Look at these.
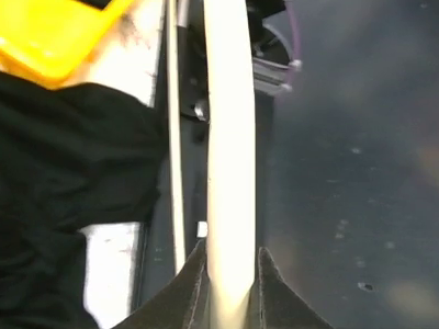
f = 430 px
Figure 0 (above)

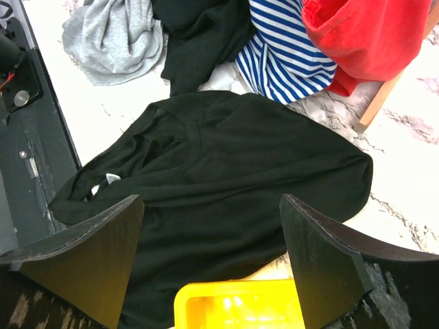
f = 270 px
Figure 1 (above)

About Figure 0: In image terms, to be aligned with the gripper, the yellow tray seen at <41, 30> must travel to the right.
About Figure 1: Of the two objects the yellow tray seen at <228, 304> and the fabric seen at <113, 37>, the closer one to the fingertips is the yellow tray.
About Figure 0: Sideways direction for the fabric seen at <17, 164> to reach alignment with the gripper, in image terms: right.
